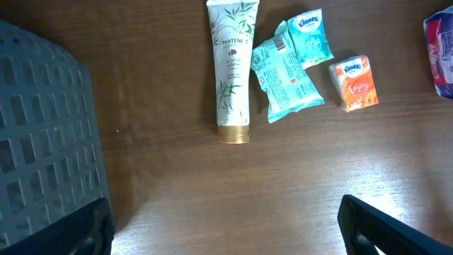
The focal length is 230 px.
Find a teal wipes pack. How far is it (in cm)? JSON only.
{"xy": [287, 85], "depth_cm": 32.7}
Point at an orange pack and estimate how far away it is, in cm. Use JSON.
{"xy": [351, 74], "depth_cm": 33.7}
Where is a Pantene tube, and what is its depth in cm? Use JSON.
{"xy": [231, 13], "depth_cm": 32.8}
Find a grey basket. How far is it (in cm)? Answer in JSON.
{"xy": [52, 172], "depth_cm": 24.2}
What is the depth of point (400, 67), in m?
0.363
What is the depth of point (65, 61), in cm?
29.0
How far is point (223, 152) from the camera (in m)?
0.384
